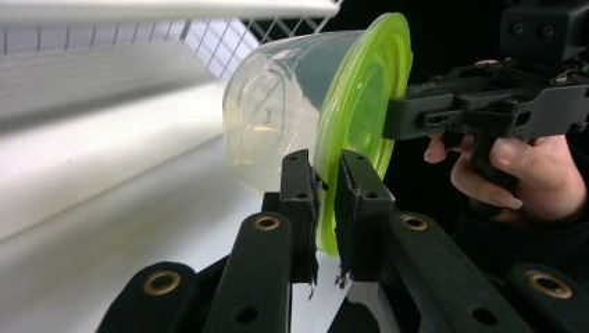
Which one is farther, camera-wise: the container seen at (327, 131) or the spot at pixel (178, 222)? the spot at pixel (178, 222)
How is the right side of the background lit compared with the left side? Much darker
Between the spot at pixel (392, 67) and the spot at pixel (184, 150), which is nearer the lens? the spot at pixel (392, 67)
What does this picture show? A black gripper holds the edge of a clear container with a bright green lid, while a hand holds another black gripping device at the right, with white surfaces and a wire rack at the left.
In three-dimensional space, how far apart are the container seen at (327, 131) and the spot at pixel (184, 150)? 26.5 cm
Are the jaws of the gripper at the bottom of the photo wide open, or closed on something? They are closed on the rim of a bright green lid.
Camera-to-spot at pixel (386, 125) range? 18.0 cm
